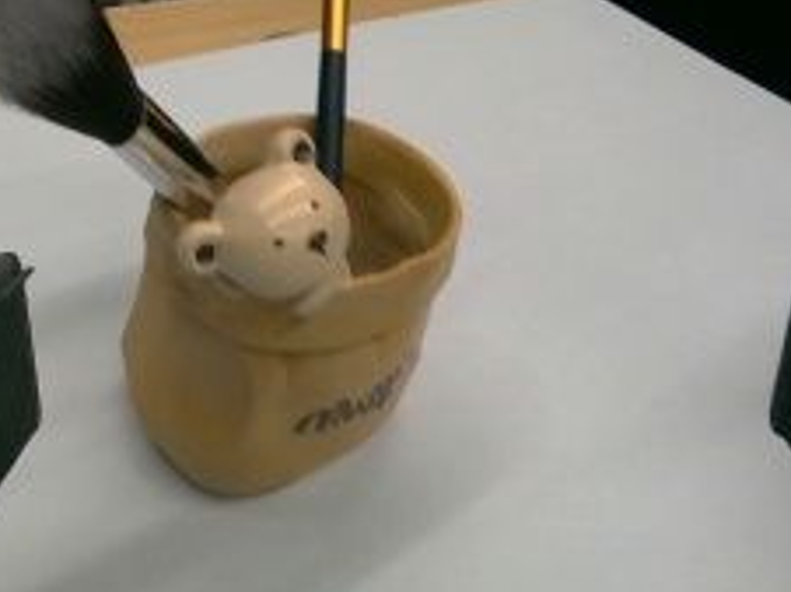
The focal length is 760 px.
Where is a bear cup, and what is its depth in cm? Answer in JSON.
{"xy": [264, 383], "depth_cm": 17.6}
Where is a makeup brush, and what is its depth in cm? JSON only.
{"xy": [26, 22], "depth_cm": 12.5}
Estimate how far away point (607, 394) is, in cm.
26.4
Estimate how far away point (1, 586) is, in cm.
17.9
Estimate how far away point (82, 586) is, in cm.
18.3
